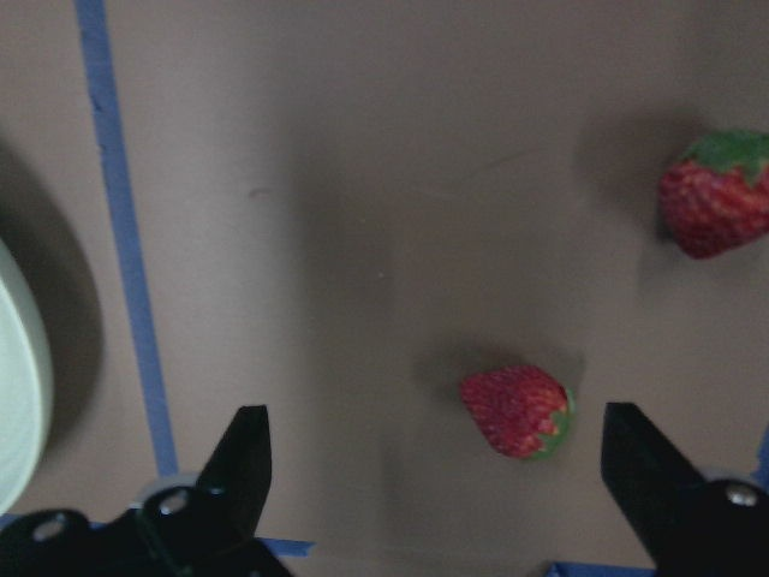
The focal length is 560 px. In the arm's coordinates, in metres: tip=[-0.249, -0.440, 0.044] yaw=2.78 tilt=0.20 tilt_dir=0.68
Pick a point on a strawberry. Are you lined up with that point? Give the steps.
Strawberry: at (714, 191)
Spot straight below the gripper: (441, 345)
Gap right in the image: about 0.072 m
Gap up in the image: about 0.062 m
Image right, in the arm's axes = (cos(yaw), sin(yaw)) = (cos(2.78), sin(2.78)) = (-0.935, 0.354)
Image up, in the arm's axes = (-sin(yaw), cos(yaw)) = (-0.354, -0.935)
Move = gap right * image right + gap up * image up = 0.072 * (-0.935, 0.354) + 0.062 * (-0.354, -0.935) = (-0.089, -0.032) m
New position = tip + move = (-0.249, -0.440) + (-0.089, -0.032) = (-0.338, -0.472) m
Length of the move = sqrt((-0.089)^2 + (-0.032)^2) = 0.095 m
Lined up (within 0.02 m)? 0.095 >= 0.02, so no
